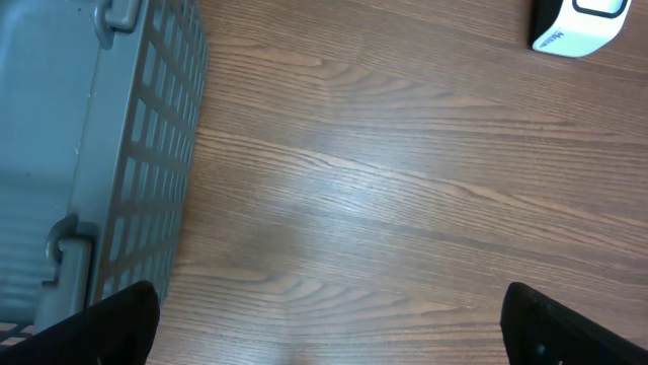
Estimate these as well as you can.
is the grey plastic basket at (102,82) on the gripper's right side
Write 1 for yes and 0 for no. Answer: 0
What depth does the camera see the grey plastic basket at (centimetres)? Round it. Answer: about 16 cm
How big a vertical shift, in the end effector's frame, aims the gripper at the grey plastic basket (centimetres)? Round it. Answer: 5 cm up
